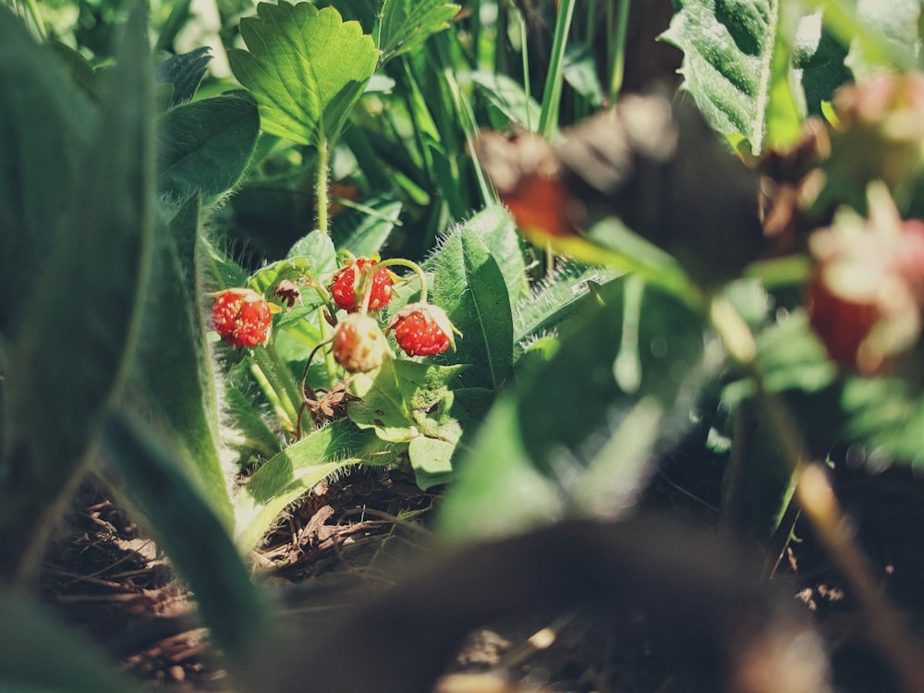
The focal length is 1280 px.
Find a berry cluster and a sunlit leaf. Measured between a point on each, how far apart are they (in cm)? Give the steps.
Berry cluster: pixel (358, 322), depth ≈ 23.9 cm
Sunlit leaf: pixel (301, 475), depth ≈ 24.9 cm
Difference across the image ≈ 3.2 cm
Depth difference = 24.9 - 23.9 = 1.0 cm
Distance = √(difference across the image² + depth difference²) = √(3.2² + 1.0²) = 3.4 cm
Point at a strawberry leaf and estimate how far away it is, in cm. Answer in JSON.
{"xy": [475, 306], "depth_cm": 26.4}
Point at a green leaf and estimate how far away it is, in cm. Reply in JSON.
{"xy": [180, 362], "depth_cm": 21.8}
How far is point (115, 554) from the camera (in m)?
0.243
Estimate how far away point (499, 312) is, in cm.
26.1
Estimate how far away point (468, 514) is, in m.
0.168
